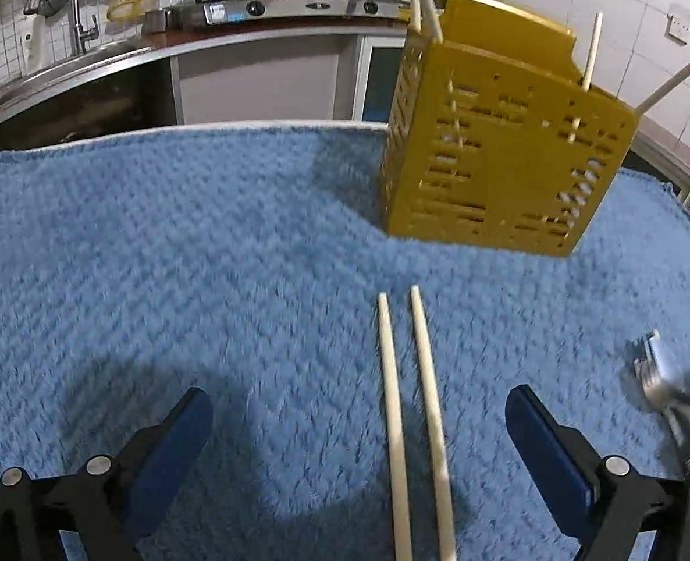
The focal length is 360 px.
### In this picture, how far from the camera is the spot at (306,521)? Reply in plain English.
The estimated depth of the spot at (306,521) from the camera is 11.7 centimetres.

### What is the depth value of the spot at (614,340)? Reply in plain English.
The spot at (614,340) sits 19.3 centimetres from the camera.

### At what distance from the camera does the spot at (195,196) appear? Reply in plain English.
Measured from the camera, the spot at (195,196) is 24.3 centimetres away.

